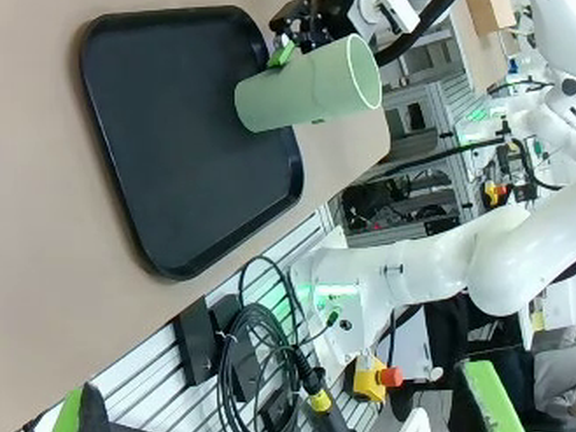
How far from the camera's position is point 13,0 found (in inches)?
18.77

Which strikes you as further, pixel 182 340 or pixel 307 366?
pixel 307 366

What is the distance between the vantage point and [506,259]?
922 mm

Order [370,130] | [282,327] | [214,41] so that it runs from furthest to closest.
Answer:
1. [370,130]
2. [282,327]
3. [214,41]

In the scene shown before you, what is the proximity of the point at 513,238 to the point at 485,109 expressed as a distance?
194.8cm

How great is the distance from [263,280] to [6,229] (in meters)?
0.600

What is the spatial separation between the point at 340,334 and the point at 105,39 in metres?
0.730

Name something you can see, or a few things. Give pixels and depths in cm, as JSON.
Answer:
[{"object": "tray", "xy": [181, 142], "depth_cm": 64.4}]

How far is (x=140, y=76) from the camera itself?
0.602 metres

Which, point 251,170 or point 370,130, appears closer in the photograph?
point 251,170

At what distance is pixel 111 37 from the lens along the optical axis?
0.572 meters

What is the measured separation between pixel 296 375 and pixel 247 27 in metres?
0.552

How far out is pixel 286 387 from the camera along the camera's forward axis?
987mm

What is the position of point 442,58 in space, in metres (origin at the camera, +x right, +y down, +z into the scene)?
(0.728, -0.730, 2.849)

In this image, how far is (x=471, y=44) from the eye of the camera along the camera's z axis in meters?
2.387

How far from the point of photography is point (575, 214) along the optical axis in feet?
2.824

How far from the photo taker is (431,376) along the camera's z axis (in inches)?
96.15

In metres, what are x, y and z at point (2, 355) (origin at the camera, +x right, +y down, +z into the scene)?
(-0.205, 0.103, 0.419)
